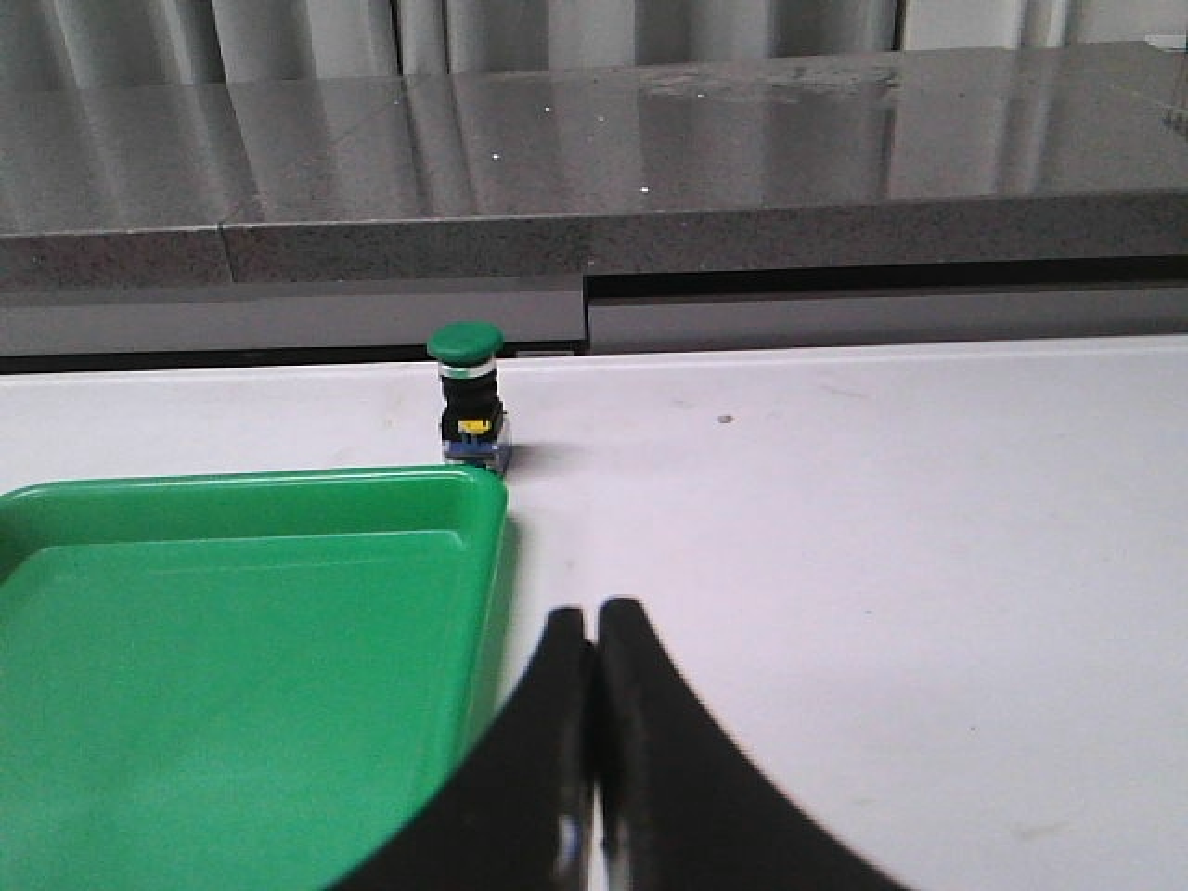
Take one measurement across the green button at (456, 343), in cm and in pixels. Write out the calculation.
Real span ≈ 3.6 cm
Endpoints: (429, 343), (502, 343)
Apparent span = 502 - 429 = 73 px
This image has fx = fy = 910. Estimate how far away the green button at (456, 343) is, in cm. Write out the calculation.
Distance from the camera = focal length · real span / apparent span = 910 · 3.6 / 73 = 44.9 cm
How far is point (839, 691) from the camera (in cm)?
34.0
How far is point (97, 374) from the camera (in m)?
0.629
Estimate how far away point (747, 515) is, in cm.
44.2
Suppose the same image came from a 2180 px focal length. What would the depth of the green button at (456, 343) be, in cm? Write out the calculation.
Distance from the camera = focal length · real span / apparent span = 2180 · 3.6 / 73 = 107.5 cm
